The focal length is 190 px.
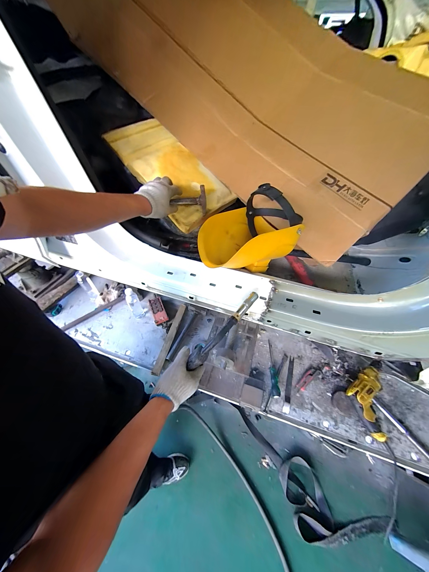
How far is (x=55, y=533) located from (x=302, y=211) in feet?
2.934

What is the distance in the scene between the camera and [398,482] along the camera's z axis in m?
1.015

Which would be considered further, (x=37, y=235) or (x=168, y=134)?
(x=168, y=134)

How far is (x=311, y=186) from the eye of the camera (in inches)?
26.58

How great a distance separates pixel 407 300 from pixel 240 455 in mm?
1142

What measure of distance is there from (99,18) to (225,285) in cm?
122.9

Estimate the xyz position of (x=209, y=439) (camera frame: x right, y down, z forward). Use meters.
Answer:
(-0.026, 0.871, 1.089)

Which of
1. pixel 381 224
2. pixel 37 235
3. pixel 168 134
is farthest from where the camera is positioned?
pixel 381 224

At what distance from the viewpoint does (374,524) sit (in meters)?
0.897

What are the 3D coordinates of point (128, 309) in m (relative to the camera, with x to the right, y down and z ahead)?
(-0.479, 0.130, 1.068)

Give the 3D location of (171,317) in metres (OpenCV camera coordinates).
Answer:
(-0.236, 0.172, 1.045)

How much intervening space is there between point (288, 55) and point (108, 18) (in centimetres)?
76.8

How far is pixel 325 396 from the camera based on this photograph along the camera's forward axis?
0.795 meters

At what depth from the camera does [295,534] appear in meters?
0.868

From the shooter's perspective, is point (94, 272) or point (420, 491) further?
point (420, 491)

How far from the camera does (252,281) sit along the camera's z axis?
0.580m

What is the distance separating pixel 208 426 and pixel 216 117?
5.100ft

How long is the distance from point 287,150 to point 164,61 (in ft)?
2.338

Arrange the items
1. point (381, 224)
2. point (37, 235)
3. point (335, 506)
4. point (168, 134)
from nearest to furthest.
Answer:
point (37, 235)
point (168, 134)
point (381, 224)
point (335, 506)

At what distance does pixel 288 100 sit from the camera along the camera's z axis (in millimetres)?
1012

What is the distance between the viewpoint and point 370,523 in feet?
2.957

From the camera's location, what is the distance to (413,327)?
0.428 meters

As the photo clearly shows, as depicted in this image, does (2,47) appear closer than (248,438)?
Yes
